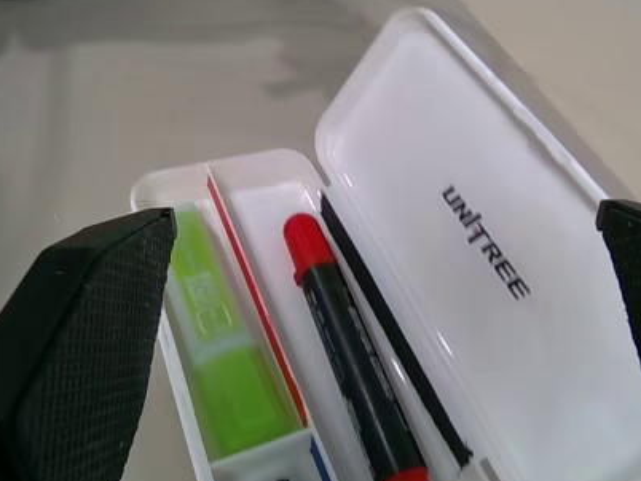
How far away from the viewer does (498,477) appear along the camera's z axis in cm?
22.5

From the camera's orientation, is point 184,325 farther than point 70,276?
Yes

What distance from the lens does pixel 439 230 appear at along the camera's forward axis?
249mm

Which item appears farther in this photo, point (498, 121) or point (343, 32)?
point (343, 32)

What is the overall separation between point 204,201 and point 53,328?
241 millimetres

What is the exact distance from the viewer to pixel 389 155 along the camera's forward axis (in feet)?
0.90

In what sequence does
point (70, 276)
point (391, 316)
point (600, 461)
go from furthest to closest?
point (391, 316)
point (600, 461)
point (70, 276)

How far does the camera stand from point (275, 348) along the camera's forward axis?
0.25m

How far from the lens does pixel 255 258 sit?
0.29 metres

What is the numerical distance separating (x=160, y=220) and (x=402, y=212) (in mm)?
180

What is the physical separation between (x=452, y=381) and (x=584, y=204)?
0.290 feet

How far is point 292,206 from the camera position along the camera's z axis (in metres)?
0.31

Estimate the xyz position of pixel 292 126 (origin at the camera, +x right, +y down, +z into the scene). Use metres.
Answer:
(-0.015, -0.064, 0.349)

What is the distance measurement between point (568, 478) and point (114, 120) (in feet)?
0.88

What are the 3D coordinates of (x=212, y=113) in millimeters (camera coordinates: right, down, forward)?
(-60, -71, 347)

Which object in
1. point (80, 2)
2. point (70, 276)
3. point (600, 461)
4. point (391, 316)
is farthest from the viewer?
point (80, 2)

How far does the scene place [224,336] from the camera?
0.24 m

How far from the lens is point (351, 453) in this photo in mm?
231

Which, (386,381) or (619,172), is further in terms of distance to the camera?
(619,172)

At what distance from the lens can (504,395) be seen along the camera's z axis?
226mm

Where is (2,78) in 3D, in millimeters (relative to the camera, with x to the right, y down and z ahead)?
(-175, -89, 342)

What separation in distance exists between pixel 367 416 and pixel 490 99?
124 millimetres

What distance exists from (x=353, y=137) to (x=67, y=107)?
157 mm
